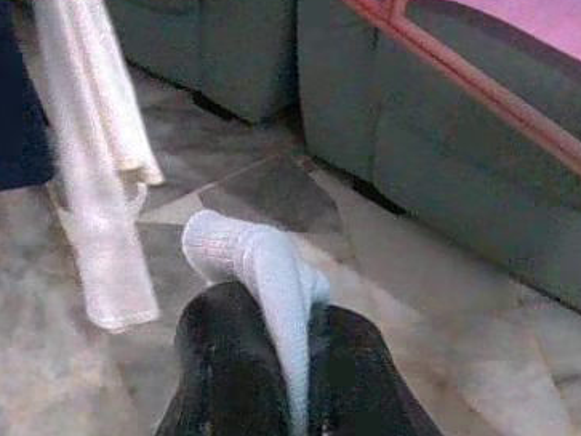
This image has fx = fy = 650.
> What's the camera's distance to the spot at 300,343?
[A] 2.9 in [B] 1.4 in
[A] 2.9 in
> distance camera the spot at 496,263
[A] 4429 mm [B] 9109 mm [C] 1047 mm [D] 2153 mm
[C] 1047 mm
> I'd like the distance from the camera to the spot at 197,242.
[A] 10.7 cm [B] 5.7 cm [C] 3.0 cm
[A] 10.7 cm
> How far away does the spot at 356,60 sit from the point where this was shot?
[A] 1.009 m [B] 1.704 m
[A] 1.009 m
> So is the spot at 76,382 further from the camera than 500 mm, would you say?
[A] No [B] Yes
[B] Yes
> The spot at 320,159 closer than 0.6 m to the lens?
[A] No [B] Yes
[A] No
